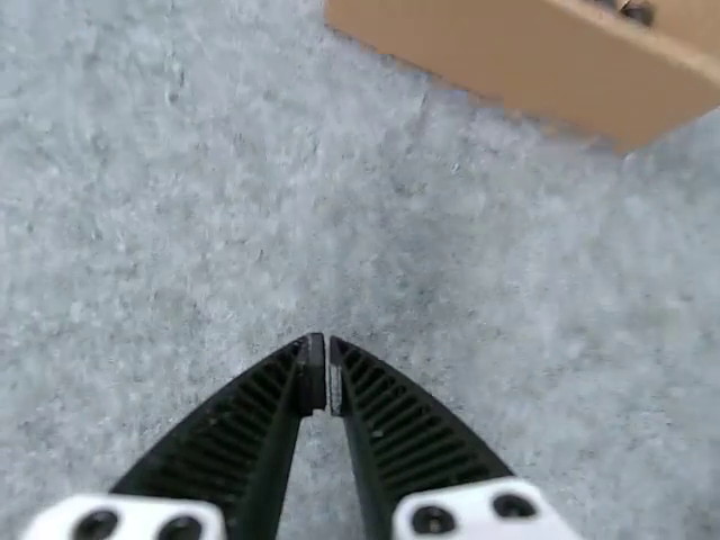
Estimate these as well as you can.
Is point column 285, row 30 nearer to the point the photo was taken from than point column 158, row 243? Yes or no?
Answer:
No
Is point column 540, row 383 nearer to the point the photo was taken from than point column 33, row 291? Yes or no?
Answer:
No
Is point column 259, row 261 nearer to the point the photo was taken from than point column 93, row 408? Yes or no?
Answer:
No
